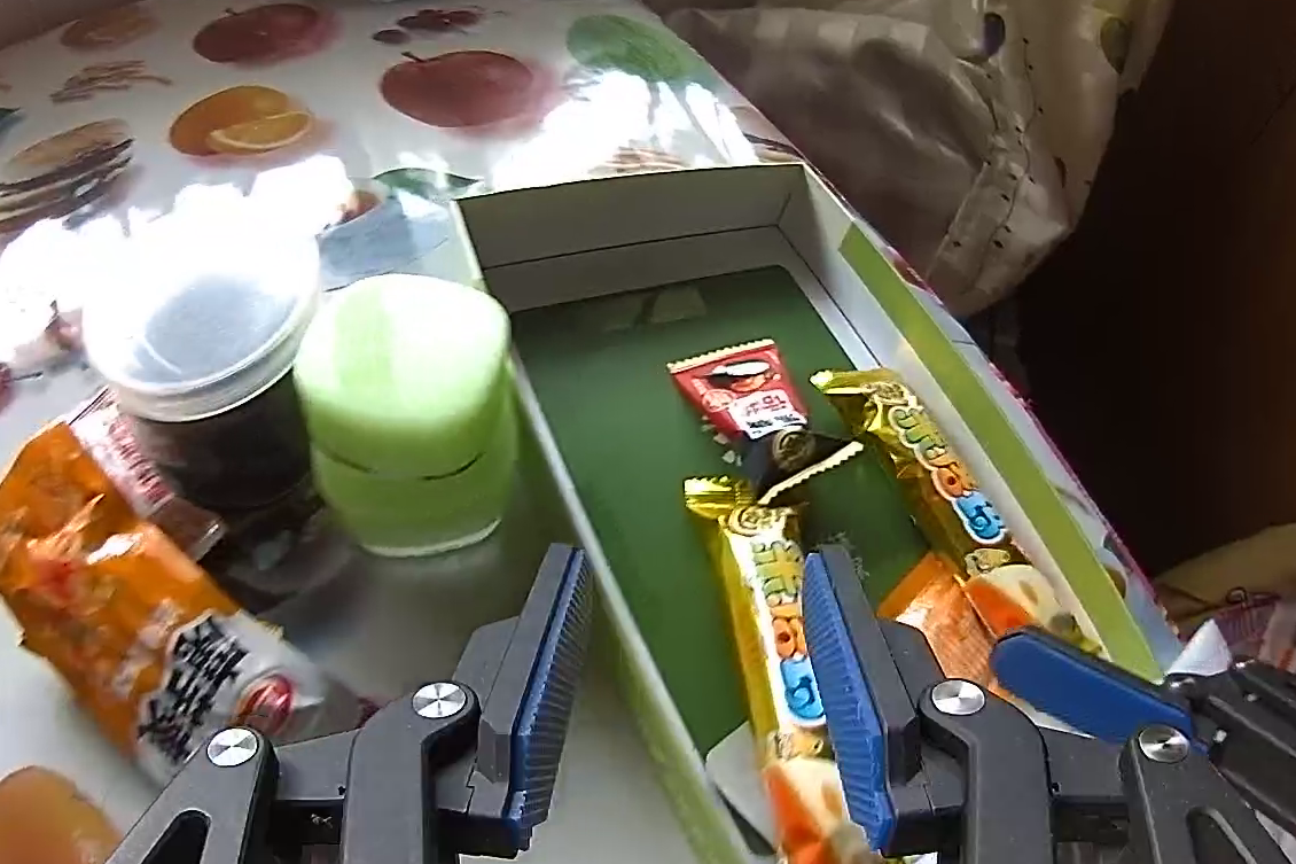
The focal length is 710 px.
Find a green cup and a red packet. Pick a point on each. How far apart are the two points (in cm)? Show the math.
Green cup: at (405, 442), depth ≈ 14.2 cm
Red packet: at (740, 397), depth ≈ 23.0 cm
Offset across the image ≈ 7.7 cm
Depth offset = 23.0 − 14.2 = 8.8 cm
Distance = √(offset across the image² + depth offset²) = √(7.7² + 8.8²) = 11.7 cm
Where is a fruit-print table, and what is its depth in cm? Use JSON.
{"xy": [259, 119], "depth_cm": 28.0}
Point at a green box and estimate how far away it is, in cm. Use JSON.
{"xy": [936, 326], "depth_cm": 24.2}
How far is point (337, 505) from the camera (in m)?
0.159
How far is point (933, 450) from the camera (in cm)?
22.2
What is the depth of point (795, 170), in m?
0.283
